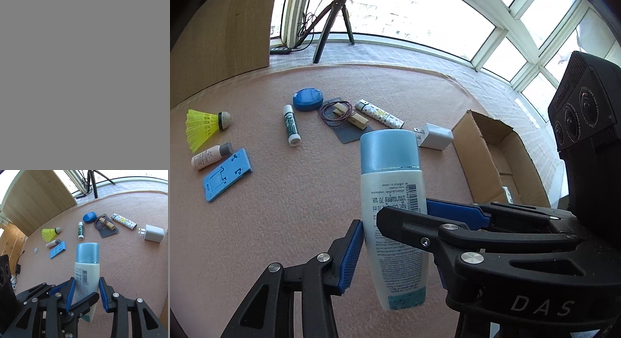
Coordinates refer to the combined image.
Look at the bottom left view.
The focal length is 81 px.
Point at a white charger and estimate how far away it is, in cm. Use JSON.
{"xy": [153, 233], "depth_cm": 12.2}
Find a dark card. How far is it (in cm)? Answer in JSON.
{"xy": [107, 232], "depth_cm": 21.0}
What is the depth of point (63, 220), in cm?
35.1
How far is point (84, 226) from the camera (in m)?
0.264
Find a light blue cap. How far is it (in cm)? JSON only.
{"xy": [87, 253], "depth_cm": 11.0}
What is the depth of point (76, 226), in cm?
28.3
